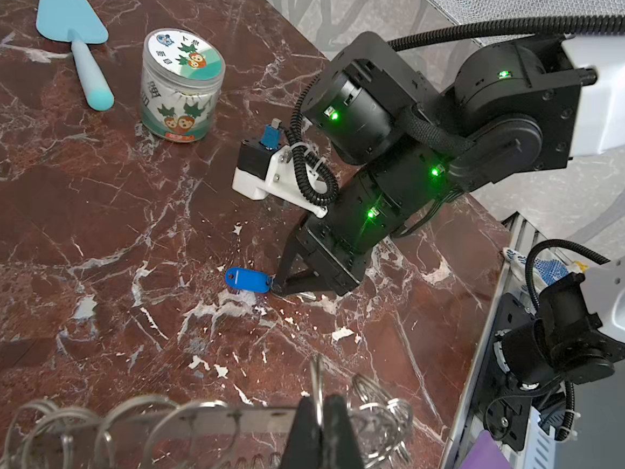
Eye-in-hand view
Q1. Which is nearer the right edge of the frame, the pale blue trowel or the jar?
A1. the jar

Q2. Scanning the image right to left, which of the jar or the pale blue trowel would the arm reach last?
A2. the pale blue trowel

